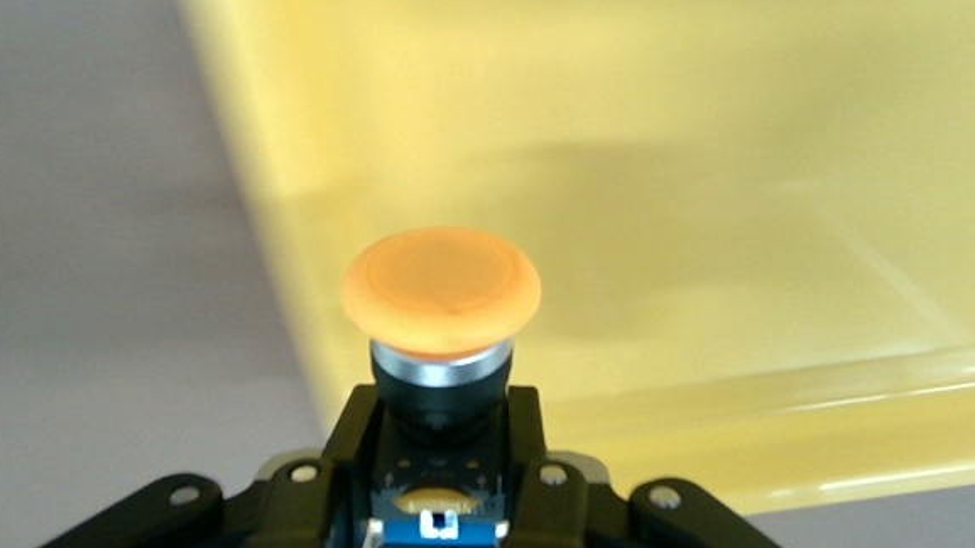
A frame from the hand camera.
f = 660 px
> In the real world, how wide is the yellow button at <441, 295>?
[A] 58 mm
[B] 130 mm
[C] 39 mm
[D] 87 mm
C
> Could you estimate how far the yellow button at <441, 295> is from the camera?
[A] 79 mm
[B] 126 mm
B
